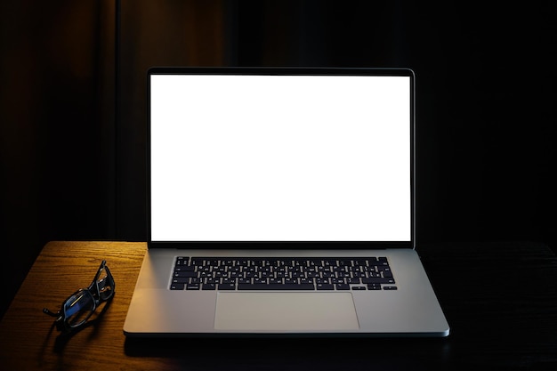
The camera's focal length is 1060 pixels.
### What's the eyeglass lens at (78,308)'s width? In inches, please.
1.7 inches.

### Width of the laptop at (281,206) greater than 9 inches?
Yes.

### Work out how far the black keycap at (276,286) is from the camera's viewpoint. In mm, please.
1271 millimeters.

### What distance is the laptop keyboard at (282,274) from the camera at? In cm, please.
130.1 centimeters.

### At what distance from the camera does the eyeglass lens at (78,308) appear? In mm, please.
1229 millimeters.

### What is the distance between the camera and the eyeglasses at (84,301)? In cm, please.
124.1 centimeters.

